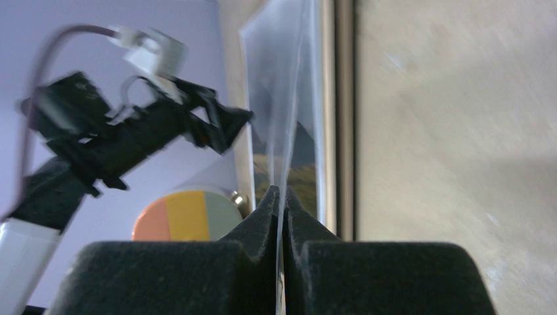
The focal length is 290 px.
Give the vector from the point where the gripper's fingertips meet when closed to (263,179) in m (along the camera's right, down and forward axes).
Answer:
(-0.033, 0.015, 0.348)

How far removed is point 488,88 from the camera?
0.129m

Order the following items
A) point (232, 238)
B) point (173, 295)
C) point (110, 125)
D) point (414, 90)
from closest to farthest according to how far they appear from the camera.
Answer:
point (173, 295)
point (232, 238)
point (414, 90)
point (110, 125)

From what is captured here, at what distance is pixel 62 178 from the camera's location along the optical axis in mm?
303

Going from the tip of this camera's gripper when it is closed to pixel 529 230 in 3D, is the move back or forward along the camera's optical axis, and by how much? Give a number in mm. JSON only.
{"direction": "back", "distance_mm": 29}

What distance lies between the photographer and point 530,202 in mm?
119

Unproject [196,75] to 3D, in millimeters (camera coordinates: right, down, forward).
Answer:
(-234, -233, 763)

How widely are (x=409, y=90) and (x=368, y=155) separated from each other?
6.1 cm

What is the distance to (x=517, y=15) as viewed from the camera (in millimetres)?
115

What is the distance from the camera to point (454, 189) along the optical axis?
15.2 centimetres

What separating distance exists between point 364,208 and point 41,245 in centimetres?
35.2

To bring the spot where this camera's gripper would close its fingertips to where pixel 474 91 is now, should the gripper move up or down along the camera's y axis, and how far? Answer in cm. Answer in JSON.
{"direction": "up", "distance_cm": 4.9}

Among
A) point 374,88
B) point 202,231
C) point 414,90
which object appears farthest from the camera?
point 202,231

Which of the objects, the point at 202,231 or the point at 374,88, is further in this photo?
the point at 202,231

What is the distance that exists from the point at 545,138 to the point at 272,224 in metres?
0.112

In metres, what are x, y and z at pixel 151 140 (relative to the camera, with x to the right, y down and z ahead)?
(-0.160, -0.026, 0.343)

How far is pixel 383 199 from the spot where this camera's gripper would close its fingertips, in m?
0.095

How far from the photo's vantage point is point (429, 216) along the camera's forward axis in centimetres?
17.0

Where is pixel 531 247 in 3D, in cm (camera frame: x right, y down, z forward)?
(10.6, 3.6, 12.0)

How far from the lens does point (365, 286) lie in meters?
0.031

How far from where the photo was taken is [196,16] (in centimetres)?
76.2

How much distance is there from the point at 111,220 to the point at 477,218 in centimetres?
77.5

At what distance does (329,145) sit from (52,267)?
751 millimetres

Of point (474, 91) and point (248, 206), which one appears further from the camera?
point (248, 206)

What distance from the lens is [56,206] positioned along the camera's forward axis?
12.18 inches

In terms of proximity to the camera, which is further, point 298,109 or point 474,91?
point 298,109

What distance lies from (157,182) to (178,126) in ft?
1.422
